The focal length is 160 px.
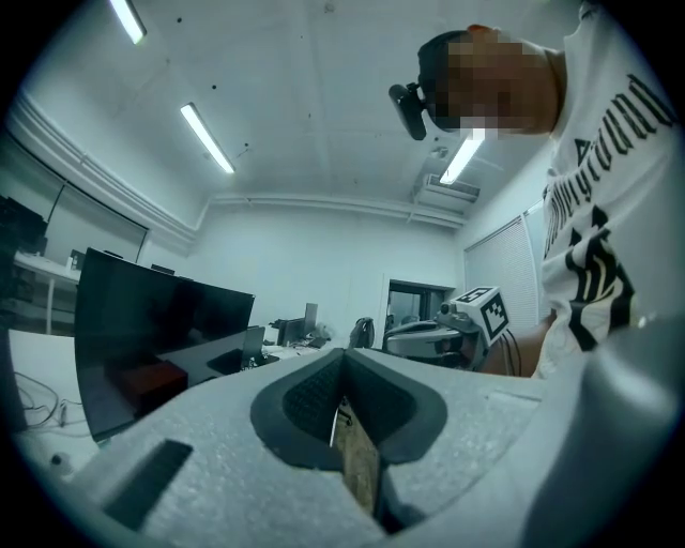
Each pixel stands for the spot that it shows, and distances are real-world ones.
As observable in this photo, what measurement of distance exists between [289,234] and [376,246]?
1567mm

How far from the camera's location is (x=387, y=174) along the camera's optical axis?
8.328ft

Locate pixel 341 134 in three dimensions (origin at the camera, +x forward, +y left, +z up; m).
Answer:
(1.925, 0.008, 1.972)

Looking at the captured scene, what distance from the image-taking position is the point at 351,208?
2559 mm

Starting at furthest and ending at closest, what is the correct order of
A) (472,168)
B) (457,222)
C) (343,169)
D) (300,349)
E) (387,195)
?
(387,195) > (343,169) > (457,222) > (472,168) > (300,349)

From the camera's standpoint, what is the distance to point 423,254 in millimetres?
2635

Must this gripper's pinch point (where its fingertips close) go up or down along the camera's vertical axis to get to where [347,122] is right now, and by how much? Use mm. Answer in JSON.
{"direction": "up", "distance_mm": 2069}

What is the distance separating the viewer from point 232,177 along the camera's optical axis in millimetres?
2762

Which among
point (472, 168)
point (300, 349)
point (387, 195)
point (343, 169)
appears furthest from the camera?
point (387, 195)

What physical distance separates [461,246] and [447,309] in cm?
291.8

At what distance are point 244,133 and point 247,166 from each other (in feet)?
2.478

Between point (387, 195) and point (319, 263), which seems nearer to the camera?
point (319, 263)

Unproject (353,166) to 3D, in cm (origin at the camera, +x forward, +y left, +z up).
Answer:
(247.5, -19.1, 178.2)

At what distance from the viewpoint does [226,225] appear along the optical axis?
9.759 feet

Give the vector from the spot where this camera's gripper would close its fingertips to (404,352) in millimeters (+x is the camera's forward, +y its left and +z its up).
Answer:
(83, -73, -55)

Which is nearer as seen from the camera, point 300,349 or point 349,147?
point 300,349

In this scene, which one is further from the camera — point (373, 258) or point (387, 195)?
point (387, 195)

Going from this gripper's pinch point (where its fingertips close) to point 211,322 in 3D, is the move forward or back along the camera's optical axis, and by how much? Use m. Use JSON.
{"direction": "forward", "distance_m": 0.310}

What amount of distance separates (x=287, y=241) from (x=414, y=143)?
2.598 metres

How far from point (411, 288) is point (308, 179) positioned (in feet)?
9.293

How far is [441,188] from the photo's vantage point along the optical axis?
6.751 feet

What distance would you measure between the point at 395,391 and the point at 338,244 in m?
2.731

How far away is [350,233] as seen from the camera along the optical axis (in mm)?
2783

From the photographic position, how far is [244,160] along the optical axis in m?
2.370

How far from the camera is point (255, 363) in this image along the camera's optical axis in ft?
2.919

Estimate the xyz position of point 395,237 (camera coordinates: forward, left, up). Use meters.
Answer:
(2.729, -0.929, 0.592)

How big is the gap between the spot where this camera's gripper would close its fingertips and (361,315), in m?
2.434
